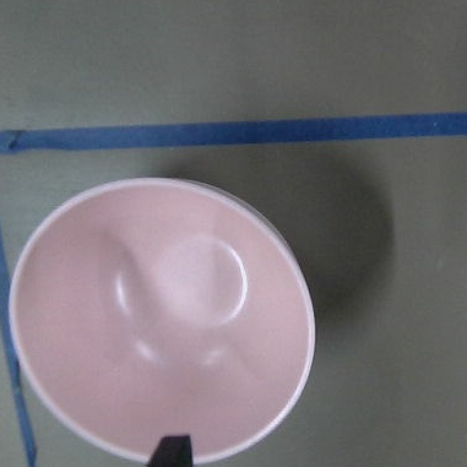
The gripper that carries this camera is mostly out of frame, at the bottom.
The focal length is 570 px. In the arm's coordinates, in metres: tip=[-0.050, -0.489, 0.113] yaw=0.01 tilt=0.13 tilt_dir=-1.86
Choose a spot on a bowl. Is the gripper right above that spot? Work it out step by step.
Bowl: at (163, 313)
Spot straight below the gripper: (354, 308)
Error right in the image ≈ -0.091 m
Error up in the image ≈ 0.000 m
Image right, in the arm's axes = (cos(yaw), sin(yaw)) = (cos(0.01), sin(0.01)) = (1.000, 0.010)
Image up, in the arm's axes = (-sin(yaw), cos(yaw)) = (-0.010, 1.000)
Move = error right · image right + error up · image up = -0.091 · (1.000, 0.010) + 0.000 · (-0.010, 1.000) = (-0.091, -0.001) m
Target = tip + move = (-0.050, -0.489) + (-0.091, -0.001) = (-0.141, -0.490) m
Distance to move = √((-0.091)² + (-0.001)²) = 0.091 m
Lined up (within 0.02 m)? 0.091 ≥ 0.02, so no
